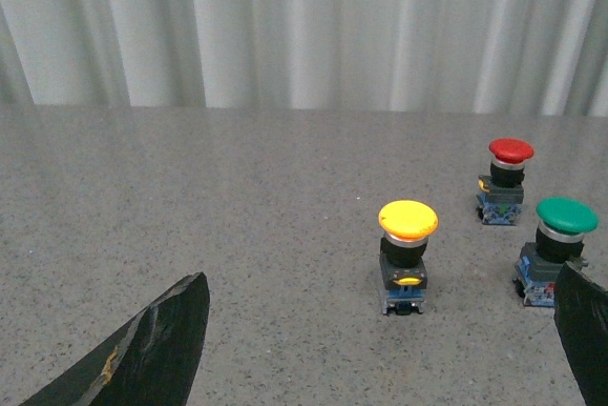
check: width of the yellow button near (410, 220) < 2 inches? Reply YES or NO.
YES
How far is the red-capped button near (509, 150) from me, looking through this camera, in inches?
About 14.3 inches
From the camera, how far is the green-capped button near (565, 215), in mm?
About 283 millimetres
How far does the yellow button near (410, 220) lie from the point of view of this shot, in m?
About 0.270 metres
